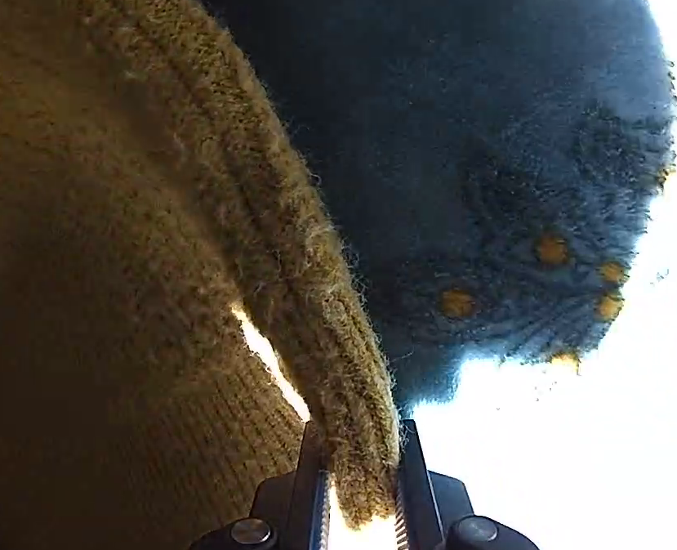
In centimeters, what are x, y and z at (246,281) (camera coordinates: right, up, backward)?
(-1.7, -0.1, -9.1)

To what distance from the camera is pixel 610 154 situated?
0.103 m

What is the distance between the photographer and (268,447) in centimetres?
10.9

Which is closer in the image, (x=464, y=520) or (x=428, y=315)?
(x=464, y=520)

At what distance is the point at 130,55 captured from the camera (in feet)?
0.289

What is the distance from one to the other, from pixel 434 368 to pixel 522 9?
0.321 ft

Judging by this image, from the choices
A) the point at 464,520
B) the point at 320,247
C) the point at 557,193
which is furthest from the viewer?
the point at 557,193

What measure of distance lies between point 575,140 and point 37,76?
0.452 feet

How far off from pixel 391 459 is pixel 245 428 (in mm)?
37

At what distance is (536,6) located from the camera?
0.108 m

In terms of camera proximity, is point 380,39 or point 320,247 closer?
point 320,247

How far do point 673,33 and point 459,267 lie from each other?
0.272ft

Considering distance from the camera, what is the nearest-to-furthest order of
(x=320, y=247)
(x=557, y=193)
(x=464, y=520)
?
(x=464, y=520)
(x=320, y=247)
(x=557, y=193)

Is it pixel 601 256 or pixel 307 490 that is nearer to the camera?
pixel 307 490

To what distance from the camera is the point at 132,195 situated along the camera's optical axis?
110 mm

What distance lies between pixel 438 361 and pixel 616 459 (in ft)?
0.177

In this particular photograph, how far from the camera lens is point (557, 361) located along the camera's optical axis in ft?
0.370

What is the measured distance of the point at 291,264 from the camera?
3.49 inches

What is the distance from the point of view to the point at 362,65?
132 mm

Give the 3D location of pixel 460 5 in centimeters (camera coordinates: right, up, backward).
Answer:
(3.2, 7.3, -11.8)

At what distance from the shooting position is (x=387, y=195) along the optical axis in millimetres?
132

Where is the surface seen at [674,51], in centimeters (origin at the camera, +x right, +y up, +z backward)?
(7.9, 5.5, -9.2)
